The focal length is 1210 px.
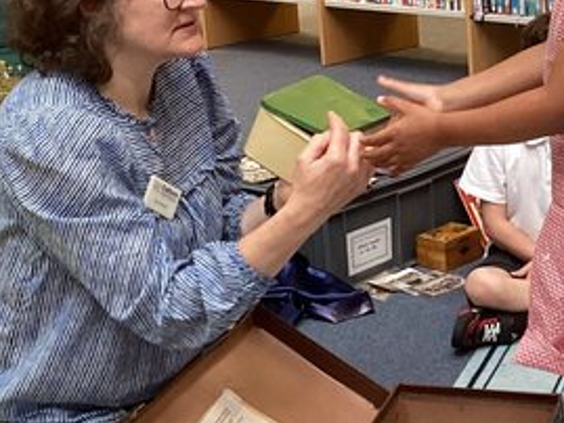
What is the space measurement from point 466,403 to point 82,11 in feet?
3.15

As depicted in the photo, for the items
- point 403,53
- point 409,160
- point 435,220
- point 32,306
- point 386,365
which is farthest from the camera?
point 403,53

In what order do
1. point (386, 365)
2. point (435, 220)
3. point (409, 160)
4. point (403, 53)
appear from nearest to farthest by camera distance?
point (409, 160) < point (386, 365) < point (435, 220) < point (403, 53)

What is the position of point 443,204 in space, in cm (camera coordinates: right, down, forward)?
(48, -2, 362)

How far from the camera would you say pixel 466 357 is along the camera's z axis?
2.87 meters

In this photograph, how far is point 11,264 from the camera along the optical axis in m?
2.04

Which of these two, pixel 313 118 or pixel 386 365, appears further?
pixel 386 365

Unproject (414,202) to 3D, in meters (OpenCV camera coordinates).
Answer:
(0.39, -0.03, 3.53)

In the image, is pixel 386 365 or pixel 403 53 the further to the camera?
pixel 403 53

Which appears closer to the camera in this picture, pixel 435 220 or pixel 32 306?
pixel 32 306

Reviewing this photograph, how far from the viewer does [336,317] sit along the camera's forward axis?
3158mm

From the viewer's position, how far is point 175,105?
2175 millimetres

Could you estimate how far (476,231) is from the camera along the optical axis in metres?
3.49

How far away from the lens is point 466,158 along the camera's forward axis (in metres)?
3.66

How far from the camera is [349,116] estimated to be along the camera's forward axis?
212 cm

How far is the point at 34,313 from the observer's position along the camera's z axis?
2.06 meters

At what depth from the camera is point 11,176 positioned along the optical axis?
6.36 feet

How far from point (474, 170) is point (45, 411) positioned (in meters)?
1.42

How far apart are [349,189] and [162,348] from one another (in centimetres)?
44

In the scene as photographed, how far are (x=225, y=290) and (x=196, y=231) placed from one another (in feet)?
0.82

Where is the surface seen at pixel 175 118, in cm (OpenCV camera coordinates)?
(-19, -16, 216)

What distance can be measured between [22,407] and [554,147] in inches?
38.8

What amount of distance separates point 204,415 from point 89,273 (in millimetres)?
359
